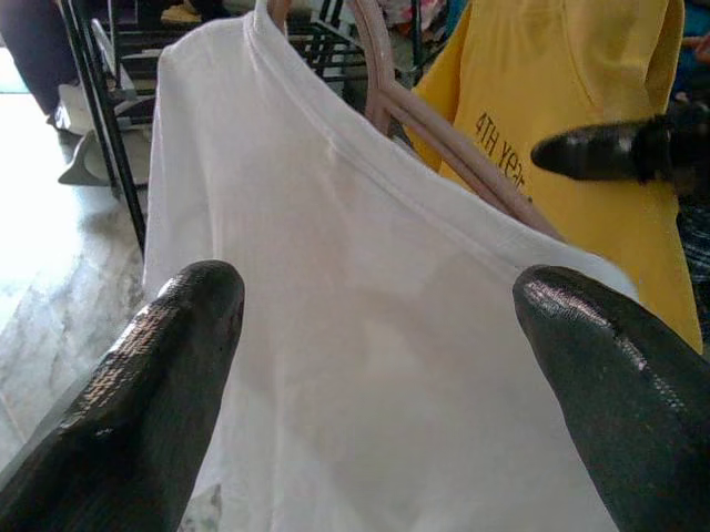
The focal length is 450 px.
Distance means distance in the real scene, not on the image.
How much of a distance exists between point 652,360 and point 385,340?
0.124 meters

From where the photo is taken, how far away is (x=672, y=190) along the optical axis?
0.741 feet

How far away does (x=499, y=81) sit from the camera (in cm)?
34.9

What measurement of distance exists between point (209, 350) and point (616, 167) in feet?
0.774

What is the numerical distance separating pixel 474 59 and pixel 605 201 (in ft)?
0.620

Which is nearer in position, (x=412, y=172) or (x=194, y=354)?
(x=194, y=354)

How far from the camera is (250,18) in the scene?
188mm

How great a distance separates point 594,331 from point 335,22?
1.186 meters

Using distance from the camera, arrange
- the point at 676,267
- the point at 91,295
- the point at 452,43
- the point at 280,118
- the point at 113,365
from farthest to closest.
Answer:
the point at 91,295
the point at 452,43
the point at 676,267
the point at 280,118
the point at 113,365

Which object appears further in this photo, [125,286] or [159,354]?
[125,286]

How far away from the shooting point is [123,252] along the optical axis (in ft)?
3.724

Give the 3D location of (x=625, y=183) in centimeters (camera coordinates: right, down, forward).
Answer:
(14.5, -4.5, 24.5)

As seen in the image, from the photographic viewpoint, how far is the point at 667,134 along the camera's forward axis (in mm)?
210

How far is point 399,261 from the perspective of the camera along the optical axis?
0.159 metres

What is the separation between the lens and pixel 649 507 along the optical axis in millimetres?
64

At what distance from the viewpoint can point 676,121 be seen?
0.210 m

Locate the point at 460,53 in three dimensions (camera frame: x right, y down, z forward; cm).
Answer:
(8.8, -18.8, 39.7)
